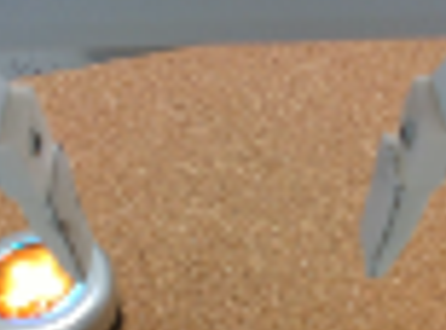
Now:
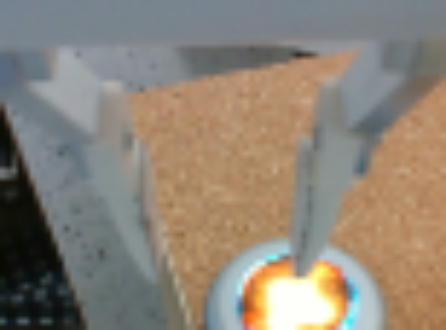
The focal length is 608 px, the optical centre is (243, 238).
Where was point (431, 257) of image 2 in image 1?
[188, 239]
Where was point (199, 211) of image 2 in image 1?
out of view
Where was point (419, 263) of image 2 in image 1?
[177, 244]
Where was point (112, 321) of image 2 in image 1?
hidden
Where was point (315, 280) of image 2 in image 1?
[51, 263]
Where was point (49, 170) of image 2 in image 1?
out of view
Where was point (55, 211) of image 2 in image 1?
out of view
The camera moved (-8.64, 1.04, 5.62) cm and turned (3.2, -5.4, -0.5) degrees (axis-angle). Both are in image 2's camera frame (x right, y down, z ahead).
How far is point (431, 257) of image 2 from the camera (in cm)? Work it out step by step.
Same point in image 1: (188, 239)
Lens distortion: small
Without the rotation = (188, 239) rotated by (-3.2, 5.4, 0.5) degrees = (245, 273)
Disparity in x = 245 - 431 = -186 px
Pixels from centre = 245 - 243 = 2 px
Depth = (focal length * move right - pixels from centre * move ahead) / disparity = (608 * (-8.64) - 2 * 5.62) / (-186) = (-5253.12 - 11.24) / (-186) = -5264.36 / (-186) = 28.3 cm
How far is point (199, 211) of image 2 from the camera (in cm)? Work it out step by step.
Same point in image 1: out of view, so can't triangulate
Depth ≈ 30.8 cm
